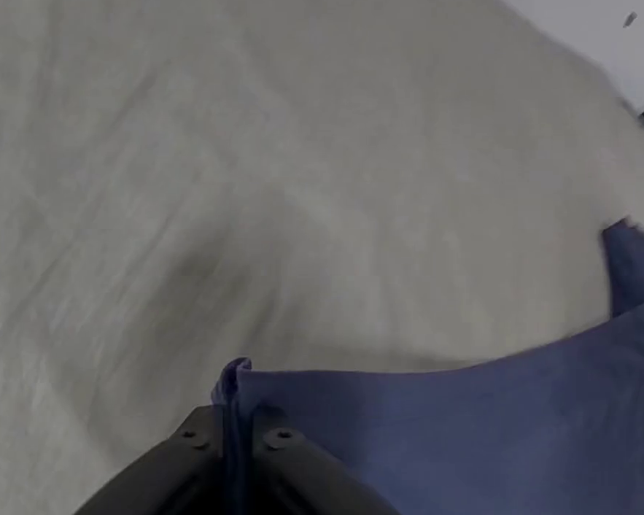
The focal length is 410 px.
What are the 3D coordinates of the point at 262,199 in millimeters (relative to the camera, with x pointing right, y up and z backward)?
(-33, 33, -230)

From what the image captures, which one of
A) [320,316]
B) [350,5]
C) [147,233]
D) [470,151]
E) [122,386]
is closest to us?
[122,386]

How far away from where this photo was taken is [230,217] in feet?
0.71

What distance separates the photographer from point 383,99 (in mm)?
326

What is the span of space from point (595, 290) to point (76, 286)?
423mm

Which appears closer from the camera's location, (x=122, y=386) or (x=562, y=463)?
(x=122, y=386)

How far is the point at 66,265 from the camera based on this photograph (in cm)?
16.7

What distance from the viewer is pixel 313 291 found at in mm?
219

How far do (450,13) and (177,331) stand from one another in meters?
0.59

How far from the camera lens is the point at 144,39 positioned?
24.9 centimetres

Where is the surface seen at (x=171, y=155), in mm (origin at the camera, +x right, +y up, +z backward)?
(-84, 58, -217)

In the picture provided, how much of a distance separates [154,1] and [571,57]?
935 millimetres

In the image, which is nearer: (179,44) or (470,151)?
(179,44)

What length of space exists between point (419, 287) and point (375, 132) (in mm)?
121

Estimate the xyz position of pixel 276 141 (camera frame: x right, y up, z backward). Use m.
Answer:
(-0.027, 0.073, -0.254)

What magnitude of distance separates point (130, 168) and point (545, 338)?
30.9 cm

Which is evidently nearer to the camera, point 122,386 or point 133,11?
point 122,386

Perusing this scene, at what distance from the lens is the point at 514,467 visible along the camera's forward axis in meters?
0.23

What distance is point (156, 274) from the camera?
7.30 inches

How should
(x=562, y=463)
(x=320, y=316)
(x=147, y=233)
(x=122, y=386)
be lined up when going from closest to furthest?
(x=122, y=386)
(x=147, y=233)
(x=320, y=316)
(x=562, y=463)

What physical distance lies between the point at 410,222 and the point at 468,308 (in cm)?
6.8

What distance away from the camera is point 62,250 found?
0.553 ft

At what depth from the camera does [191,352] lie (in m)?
0.18
